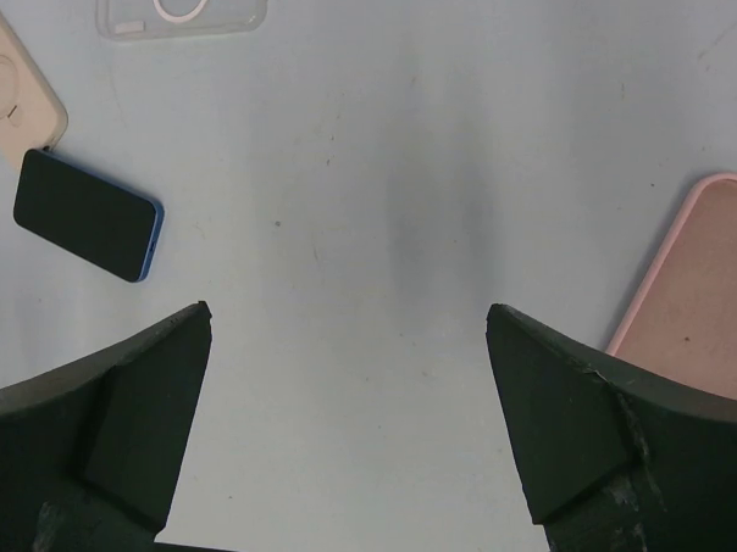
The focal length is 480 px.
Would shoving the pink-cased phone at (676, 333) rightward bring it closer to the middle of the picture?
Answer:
No
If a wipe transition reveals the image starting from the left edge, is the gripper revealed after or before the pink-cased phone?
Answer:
Before
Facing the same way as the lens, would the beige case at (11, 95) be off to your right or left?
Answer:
Left
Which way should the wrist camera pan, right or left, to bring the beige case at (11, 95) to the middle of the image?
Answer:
Left
